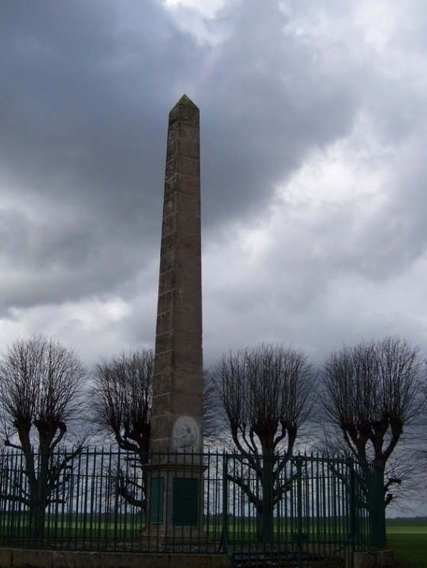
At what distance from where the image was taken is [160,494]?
15.6m

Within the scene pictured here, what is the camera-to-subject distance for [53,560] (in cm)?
1298

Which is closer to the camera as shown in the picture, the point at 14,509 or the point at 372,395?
the point at 14,509

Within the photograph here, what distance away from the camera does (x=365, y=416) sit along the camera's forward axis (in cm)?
3096

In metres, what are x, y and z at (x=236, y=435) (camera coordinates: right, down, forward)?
(0.93, 6.21, 30.95)

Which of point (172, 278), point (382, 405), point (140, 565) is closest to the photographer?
point (140, 565)

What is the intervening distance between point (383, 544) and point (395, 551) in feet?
16.9

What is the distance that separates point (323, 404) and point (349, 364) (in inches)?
80.4

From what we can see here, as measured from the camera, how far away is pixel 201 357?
17.2 meters

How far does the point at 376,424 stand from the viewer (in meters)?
31.0

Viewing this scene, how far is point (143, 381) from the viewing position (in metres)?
32.1

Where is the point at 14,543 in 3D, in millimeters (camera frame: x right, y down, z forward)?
(-3766, 4924, 14142)

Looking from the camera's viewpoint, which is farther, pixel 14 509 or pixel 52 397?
pixel 52 397

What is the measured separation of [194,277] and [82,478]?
18.2ft

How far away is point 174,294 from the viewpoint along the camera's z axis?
1697 centimetres

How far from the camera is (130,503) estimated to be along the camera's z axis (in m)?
13.9

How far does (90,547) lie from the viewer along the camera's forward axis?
13590 mm

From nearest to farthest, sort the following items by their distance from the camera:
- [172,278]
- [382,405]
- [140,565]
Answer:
[140,565] < [172,278] < [382,405]

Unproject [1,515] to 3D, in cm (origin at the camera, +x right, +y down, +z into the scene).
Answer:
(-417, 455, 1466)

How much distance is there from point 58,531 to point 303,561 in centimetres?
511

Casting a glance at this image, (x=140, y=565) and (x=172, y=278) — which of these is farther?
(x=172, y=278)

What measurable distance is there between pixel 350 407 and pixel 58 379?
12.4m

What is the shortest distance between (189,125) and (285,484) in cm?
884
